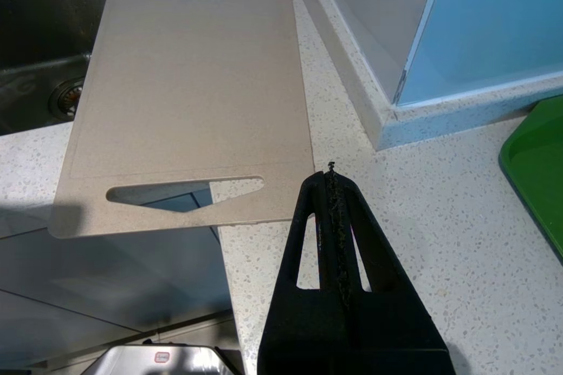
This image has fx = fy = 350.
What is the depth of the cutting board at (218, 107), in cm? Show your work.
Real span ≈ 24.4 cm
Edge pixels: (75, 119), (304, 101)
Apparent span = sqrt((304 - 75)^2 + (119 - 101)^2) = 230 px
Depth = focal length * real span / apparent span = 350 * 24.4 / 230 = 37.1 cm
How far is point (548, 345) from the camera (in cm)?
27.2
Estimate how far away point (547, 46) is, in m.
0.296
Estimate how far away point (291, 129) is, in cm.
35.8
